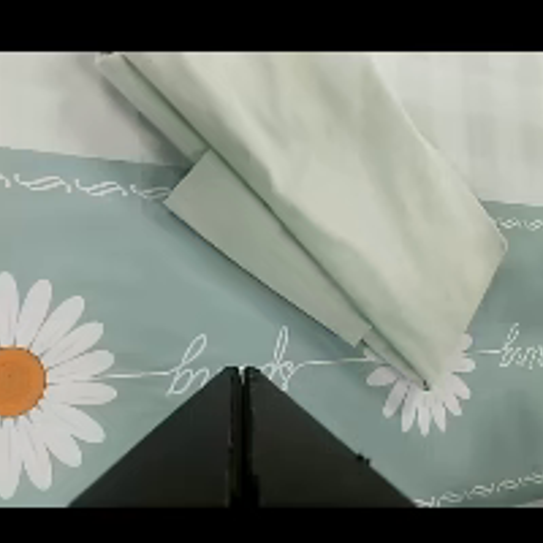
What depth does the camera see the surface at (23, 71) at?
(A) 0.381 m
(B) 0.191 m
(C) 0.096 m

A

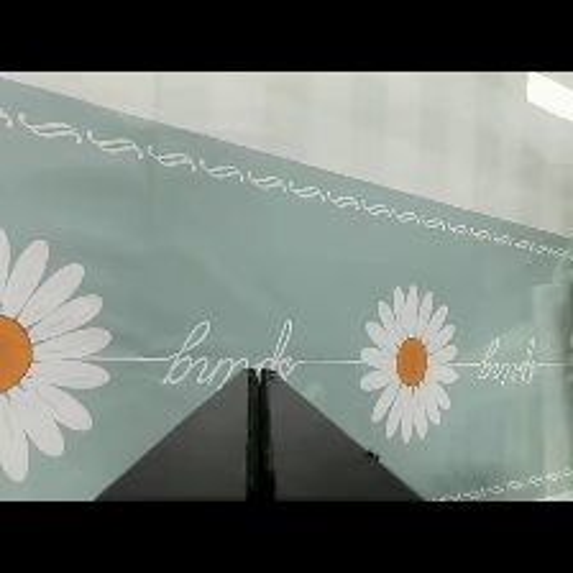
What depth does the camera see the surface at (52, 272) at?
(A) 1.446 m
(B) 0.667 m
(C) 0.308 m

C

